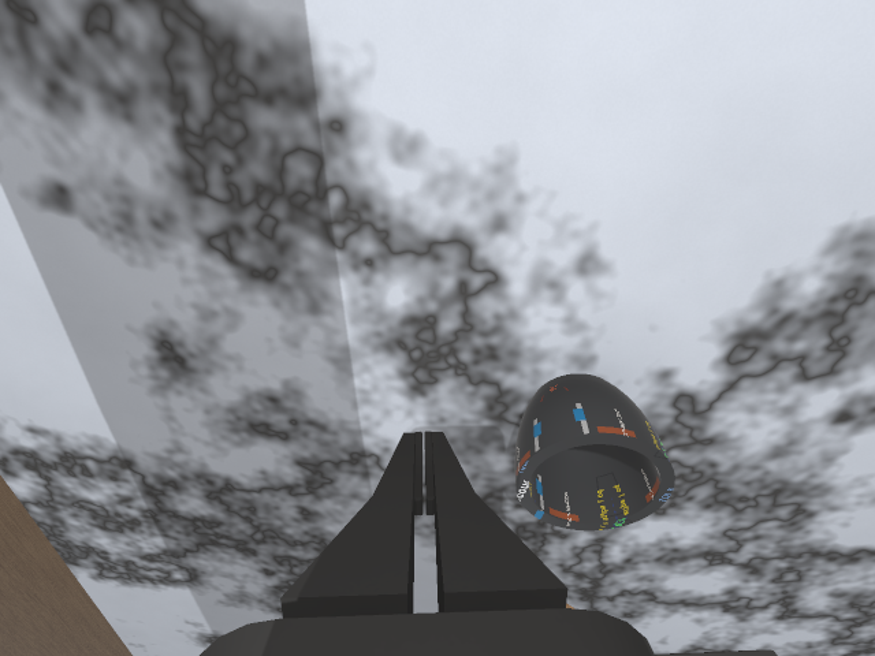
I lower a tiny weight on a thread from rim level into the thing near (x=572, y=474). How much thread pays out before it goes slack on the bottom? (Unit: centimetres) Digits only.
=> 3.7
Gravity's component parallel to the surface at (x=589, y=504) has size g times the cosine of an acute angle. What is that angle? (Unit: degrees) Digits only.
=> 3
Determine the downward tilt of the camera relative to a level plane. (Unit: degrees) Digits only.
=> 55
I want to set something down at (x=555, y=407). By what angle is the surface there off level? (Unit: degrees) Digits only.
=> 82
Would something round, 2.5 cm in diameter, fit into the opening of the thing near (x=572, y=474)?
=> yep
